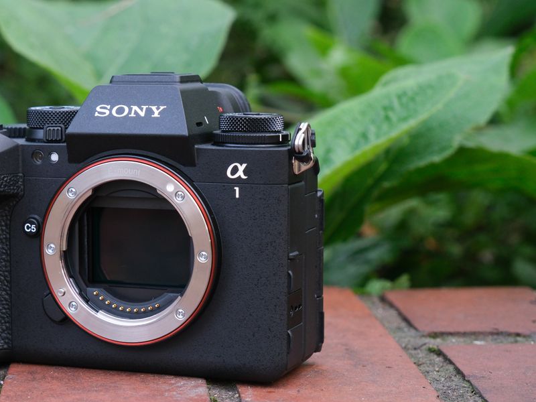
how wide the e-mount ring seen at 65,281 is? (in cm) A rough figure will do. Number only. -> 6
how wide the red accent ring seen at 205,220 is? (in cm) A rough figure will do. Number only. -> 6
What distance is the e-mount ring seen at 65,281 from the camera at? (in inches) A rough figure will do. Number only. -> 18
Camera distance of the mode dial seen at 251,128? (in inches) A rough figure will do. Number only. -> 17
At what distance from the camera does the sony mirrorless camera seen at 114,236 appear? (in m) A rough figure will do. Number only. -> 0.45
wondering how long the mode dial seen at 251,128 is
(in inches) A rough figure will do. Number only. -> 1
